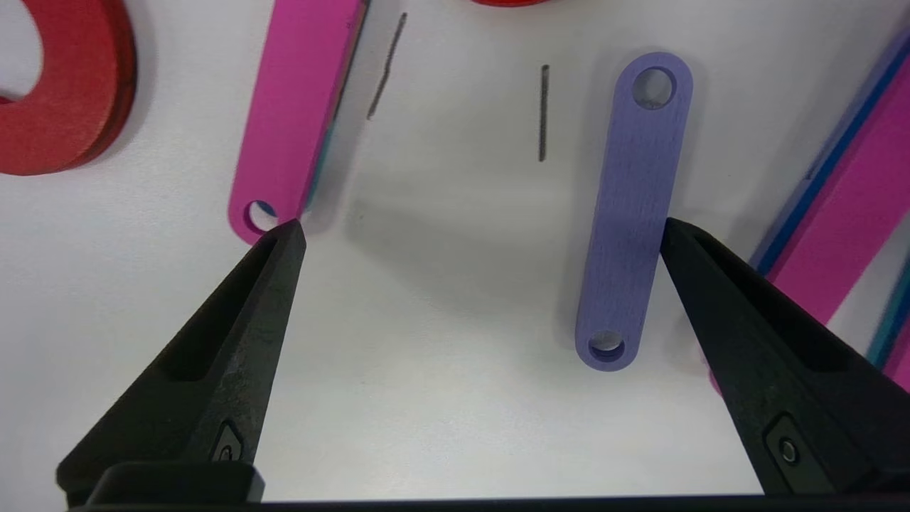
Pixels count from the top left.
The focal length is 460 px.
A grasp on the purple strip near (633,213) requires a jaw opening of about 2 centimetres.
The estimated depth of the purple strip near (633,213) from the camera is 12 centimetres.
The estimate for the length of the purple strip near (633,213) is 9 centimetres.
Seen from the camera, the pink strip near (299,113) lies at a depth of 12 centimetres.
